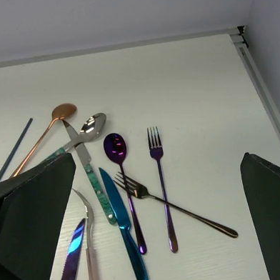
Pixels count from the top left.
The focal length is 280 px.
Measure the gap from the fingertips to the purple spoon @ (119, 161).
approx. 355mm

